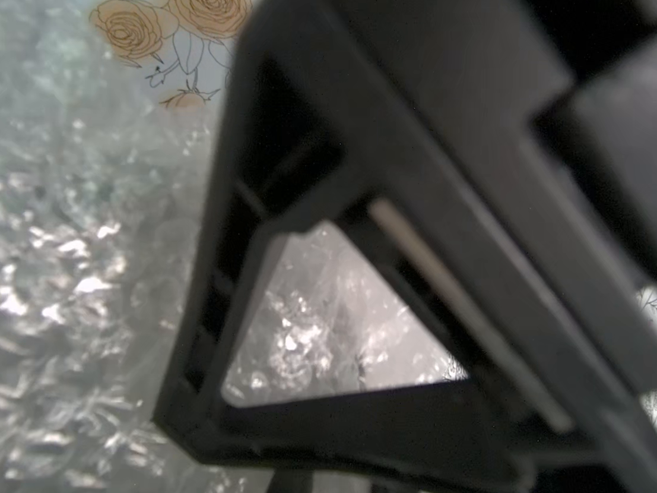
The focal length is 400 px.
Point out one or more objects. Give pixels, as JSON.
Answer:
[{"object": "wrap", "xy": [7, 262]}]

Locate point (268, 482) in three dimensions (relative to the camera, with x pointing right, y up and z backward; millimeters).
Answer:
(-11, -41, -78)

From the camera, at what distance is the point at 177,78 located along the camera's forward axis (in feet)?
0.54

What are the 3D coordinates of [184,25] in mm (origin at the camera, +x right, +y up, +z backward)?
(-63, 92, -171)

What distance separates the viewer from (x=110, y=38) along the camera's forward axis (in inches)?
6.17

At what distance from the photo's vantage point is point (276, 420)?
3.45 inches

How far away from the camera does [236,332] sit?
78 mm

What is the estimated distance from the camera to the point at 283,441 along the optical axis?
0.275 feet

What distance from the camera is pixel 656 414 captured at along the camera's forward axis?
0.25 metres

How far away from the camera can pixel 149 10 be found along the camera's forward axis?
0.543 ft

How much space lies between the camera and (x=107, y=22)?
15.7 centimetres
